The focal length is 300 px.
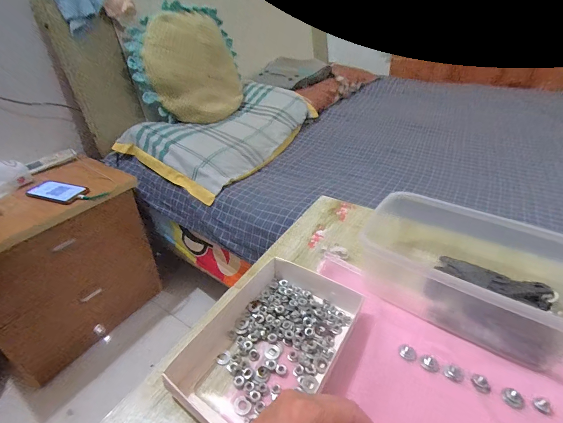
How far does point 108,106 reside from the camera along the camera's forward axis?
1.139 metres

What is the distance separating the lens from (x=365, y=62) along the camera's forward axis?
1.900m

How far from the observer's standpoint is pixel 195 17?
1228mm

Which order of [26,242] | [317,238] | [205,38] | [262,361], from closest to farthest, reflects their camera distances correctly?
[262,361]
[317,238]
[26,242]
[205,38]

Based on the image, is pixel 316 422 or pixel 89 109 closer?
pixel 316 422

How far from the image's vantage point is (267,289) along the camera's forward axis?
420 millimetres

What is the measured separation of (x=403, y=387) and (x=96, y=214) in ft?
2.416

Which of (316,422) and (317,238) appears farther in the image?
(317,238)

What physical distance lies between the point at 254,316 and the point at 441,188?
0.692 meters

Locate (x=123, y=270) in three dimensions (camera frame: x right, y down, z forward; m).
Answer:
(-0.427, 0.160, 0.796)

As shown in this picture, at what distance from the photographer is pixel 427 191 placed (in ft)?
2.729

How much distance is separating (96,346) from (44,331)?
0.457ft

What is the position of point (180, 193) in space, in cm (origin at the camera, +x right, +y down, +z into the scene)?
(-27.2, -4.9, 79.9)

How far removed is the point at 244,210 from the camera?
0.734 meters

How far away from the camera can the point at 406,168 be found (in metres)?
0.932

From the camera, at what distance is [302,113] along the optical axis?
1.168 m

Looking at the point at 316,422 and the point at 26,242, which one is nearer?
the point at 316,422

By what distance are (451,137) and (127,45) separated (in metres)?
1.343

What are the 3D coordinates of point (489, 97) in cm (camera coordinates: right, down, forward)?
(96.2, -53.0, 144.8)

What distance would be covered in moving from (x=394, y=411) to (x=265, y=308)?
17.3 centimetres

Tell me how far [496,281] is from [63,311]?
881mm

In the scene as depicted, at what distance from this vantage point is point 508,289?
1.328 ft

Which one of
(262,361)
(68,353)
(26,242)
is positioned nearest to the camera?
(262,361)
